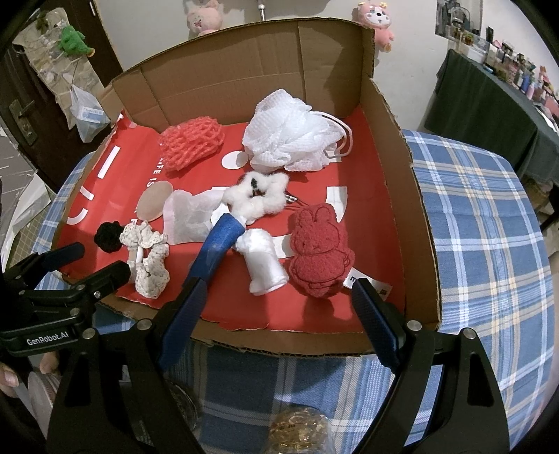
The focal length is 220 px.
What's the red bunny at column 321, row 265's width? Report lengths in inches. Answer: 1.7 inches.
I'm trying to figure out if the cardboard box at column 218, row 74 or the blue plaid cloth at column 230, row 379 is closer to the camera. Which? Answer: The blue plaid cloth.
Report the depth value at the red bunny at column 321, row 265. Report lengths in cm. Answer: 13.7 centimeters.
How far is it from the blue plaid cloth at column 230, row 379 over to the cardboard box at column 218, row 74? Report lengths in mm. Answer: 318 millimeters.
